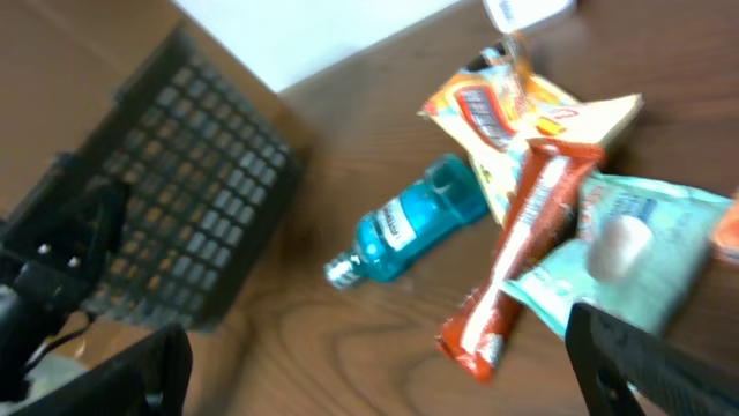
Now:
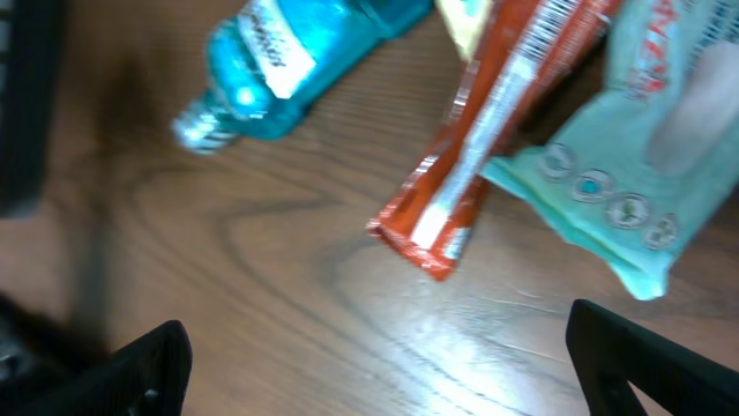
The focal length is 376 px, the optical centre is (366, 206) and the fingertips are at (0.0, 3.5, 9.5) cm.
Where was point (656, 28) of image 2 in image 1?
[587, 207]
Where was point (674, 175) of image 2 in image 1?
[609, 284]
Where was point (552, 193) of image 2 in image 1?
[540, 297]
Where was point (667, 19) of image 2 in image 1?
[590, 203]
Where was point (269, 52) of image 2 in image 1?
[390, 226]
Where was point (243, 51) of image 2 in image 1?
[375, 225]
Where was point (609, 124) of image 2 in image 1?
[568, 255]
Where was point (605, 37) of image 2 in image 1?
[576, 218]
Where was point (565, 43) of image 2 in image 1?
[543, 216]
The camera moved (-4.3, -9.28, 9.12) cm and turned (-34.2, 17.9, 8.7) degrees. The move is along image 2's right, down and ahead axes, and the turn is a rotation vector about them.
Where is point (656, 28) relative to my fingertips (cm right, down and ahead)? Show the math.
Same point in image 1: (587, 207)
Lens distortion: small
Corrected for the turn = (587, 207) rotated by (34.2, -17.9, -8.7) degrees = (456, -62)
Disparity in x = 456 - 656 = -200 px
Pixels from centre = 456 - 366 = 90 px
Depth = (focal length × move right - pixels from centre × move ahead) / disparity = (376 × (-4.3) - 90 × 9.12) / (-200) = (-1616.8 - 820.8) / (-200) = -2437.6 / (-200) = 12.2 cm
Right of the camera = (x - centre x) × depth / focal length = (656 - 366) × 12.2 / 376 = 9.4 cm
Down from the camera = (y - centre y) × depth / focal length = (28 - 206) × 12.2 / 376 = -5.8 cm
Offset = (right, down, depth) - fingertips = (9.4, -5.8, 12.2) - (0.0, 3.5, 9.5) = (9.4, -9.3, 2.7) cm
Between the fingers? no
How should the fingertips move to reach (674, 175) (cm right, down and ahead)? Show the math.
Same point in image 1: (609, 284)
Lens distortion: small
Corrected for the turn = (609, 284) rotated by (34.2, -17.9, -8.7) degrees = (468, 26)
Disparity in x = 468 - 674 = -206 px
Pixels from centre = 468 - 366 = 102 px
Depth = (focal length × move right - pixels from centre × move ahead) / disparity = (376 × (-4.3) - 102 × 9.12) / (-206) = (-1616.8 - 930.24) / (-206) = -2547.04 / (-206) = 12.4 cm
Right of the camera = (x - centre x) × depth / focal length = (674 - 366) × 12.4 / 376 = 10.2 cm
Down from the camera = (y - centre y) × depth / focal length = (175 - 206) × 12.4 / 376 = -1.0 cm
Offset = (right, down, depth) - fingertips = (10.2, -1.0, 12.4) - (0.0, 3.5, 9.5) = (10.2, -4.5, 2.9) cm
Between the fingers? no
